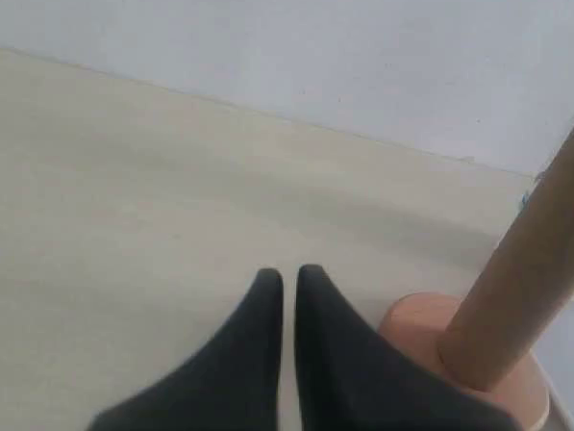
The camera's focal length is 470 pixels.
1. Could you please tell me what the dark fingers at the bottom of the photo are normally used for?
Gripping and picking up objects
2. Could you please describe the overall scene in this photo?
The view looks across a pale, light wood-coloured surface with a plain whitish area behind it. Two dark gripper fingers reach in from the bottom edge. On the right, a brown cylindrical object leans over a round, pinkish-orange object.
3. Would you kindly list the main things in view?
Gripper fingers, brown cylinder, round pinkish-orange object, pale surface
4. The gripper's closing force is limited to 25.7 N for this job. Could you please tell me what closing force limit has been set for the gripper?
The gripper's closing force limit is 25.7 N.
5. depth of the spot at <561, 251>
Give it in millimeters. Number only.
250
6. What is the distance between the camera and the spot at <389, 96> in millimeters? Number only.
640
